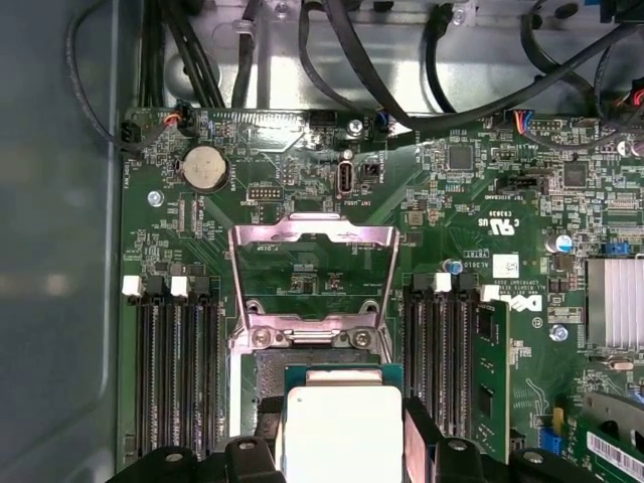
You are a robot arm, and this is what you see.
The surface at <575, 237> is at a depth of 19.6cm.
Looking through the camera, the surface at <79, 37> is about 15.5cm away.
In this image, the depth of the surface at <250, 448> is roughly 10.2cm.
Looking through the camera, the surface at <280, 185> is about 19.1cm away.
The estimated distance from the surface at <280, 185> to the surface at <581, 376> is 17.4cm.
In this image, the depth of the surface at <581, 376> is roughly 19.3cm.
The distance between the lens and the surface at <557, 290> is 19.4cm.
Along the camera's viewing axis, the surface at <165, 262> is 18.7cm out.
